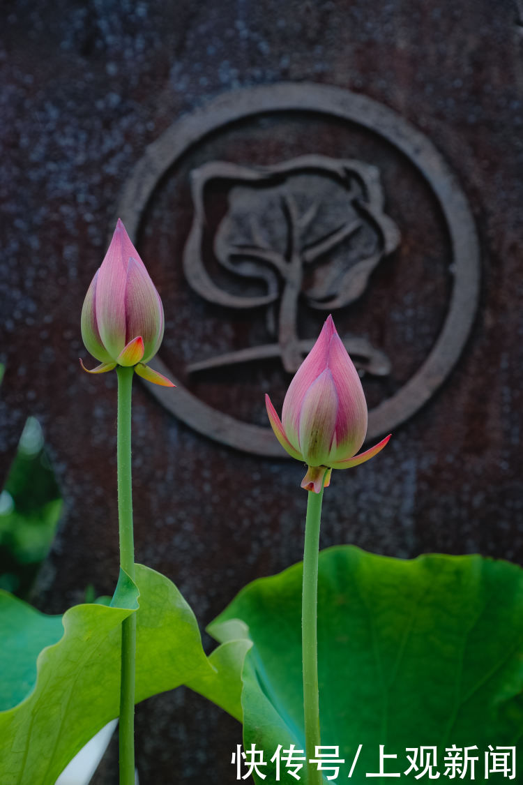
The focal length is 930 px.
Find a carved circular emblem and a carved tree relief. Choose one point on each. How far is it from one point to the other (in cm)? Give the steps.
Carved circular emblem: at (303, 252), depth ≈ 99.3 cm
Carved tree relief: at (292, 238), depth ≈ 98.9 cm
Gap in the image plane ≈ 1.9 cm
Depth gap = 99.3 - 98.9 = 0.4 cm
Total distance = sqrt(gap in the image plane^2 + depth gap^2) = sqrt(1.9^2 + 0.4^2) = 1.9 cm
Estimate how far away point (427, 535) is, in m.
1.017
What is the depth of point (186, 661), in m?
0.597
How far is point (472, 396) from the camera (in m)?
1.012
